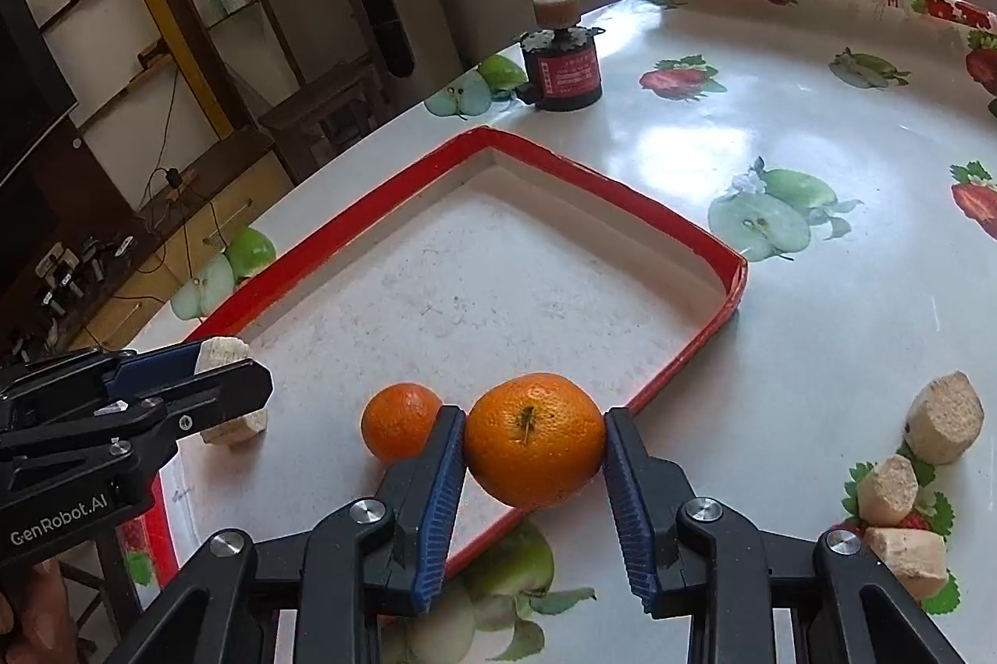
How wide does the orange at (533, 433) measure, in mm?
Approximately 34 millimeters.
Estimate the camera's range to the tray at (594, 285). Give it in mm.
Around 238 millimeters.
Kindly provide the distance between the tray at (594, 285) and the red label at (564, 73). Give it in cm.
That's roughly 18.9 centimeters.
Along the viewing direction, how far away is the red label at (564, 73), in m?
Approximately 0.335 meters.
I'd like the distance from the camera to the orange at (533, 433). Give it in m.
Depth: 0.105 meters.
